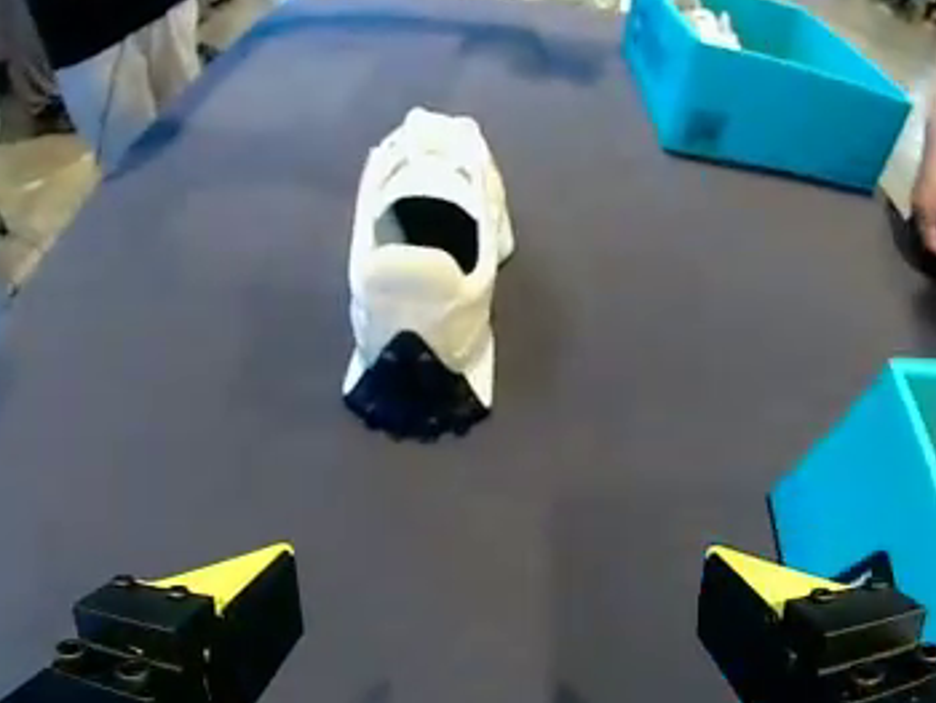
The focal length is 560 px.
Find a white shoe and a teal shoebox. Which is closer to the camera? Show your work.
White shoe: at (445, 177), depth ≈ 32.8 cm
Teal shoebox: at (795, 102), depth ≈ 51.6 cm
Comparison: 32.8 < 51.6
Closer: white shoe
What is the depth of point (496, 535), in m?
0.31
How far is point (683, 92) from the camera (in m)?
0.53
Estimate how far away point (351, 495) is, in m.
0.32
